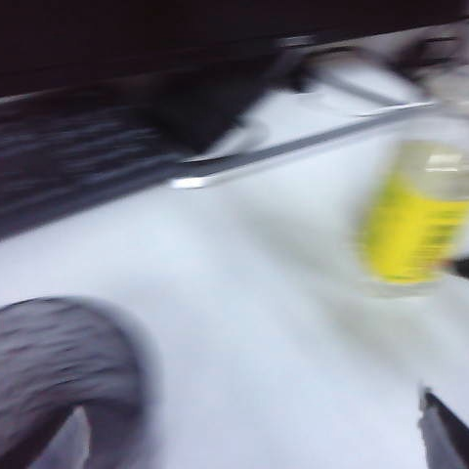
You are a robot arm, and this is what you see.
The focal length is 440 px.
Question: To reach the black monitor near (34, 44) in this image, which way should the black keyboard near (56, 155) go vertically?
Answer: up

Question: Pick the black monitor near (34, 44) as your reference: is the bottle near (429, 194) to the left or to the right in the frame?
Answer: right

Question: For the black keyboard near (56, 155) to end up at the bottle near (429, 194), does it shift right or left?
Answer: right

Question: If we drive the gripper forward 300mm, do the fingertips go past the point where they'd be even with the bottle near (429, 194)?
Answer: yes

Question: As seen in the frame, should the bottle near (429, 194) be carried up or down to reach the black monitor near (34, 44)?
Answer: up

